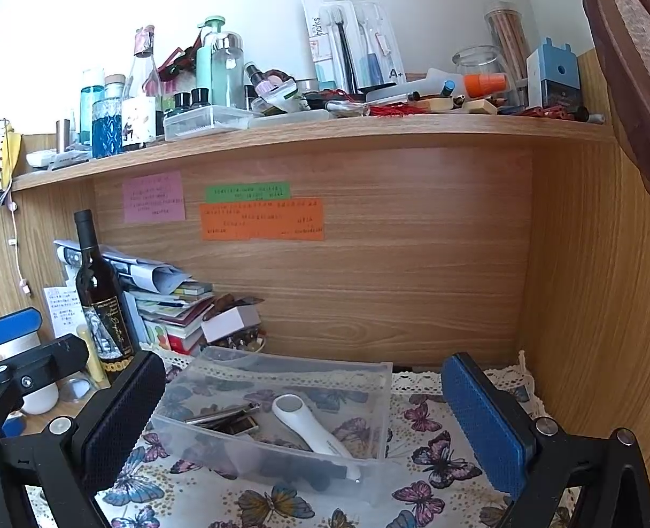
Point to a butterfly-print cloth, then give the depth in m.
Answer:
(300, 514), 0.250 m

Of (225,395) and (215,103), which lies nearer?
(215,103)

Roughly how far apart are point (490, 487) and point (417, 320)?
284 mm

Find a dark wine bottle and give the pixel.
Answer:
(102,306)

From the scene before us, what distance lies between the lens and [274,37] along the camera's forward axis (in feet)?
1.398

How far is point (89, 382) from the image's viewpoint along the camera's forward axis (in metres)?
0.439

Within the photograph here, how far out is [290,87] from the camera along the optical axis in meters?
0.222

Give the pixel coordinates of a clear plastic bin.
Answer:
[375, 466]

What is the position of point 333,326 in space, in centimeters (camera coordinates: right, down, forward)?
(1.4, 10.1, 52.7)

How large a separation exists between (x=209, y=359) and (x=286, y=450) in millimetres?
226

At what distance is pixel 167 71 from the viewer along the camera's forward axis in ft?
1.296

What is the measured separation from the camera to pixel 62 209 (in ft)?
1.503

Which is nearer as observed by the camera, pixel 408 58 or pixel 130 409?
pixel 130 409

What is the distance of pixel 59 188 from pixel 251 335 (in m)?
0.450

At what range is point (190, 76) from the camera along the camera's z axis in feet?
1.382

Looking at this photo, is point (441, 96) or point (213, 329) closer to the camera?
point (441, 96)

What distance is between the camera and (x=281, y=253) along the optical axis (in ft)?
1.673

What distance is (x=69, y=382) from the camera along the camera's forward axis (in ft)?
1.397

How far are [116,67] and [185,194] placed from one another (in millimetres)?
320

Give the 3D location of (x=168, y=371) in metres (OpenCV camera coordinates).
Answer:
(-0.247, 0.171, 0.462)
